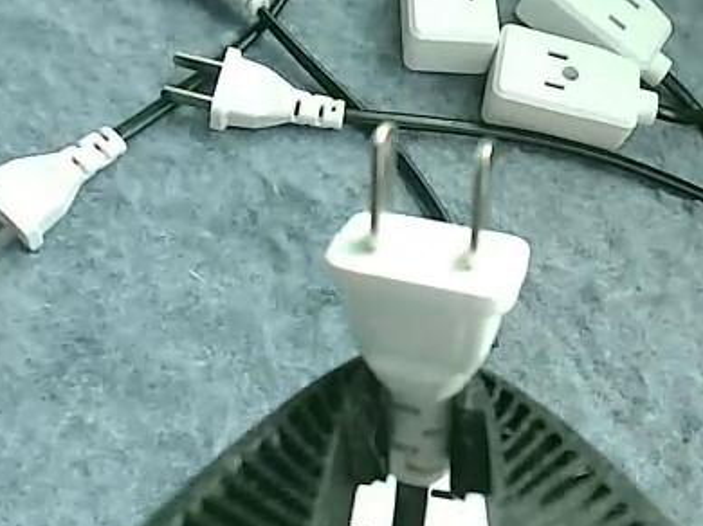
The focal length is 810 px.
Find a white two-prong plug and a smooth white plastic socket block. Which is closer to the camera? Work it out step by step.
White two-prong plug: at (431, 287), depth ≈ 9.6 cm
Smooth white plastic socket block: at (554, 85), depth ≈ 25.8 cm
Depths: 9.6 < 25.8
Answer: white two-prong plug
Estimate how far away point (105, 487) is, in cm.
20.0
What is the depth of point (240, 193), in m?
0.24
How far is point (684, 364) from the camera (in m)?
0.25
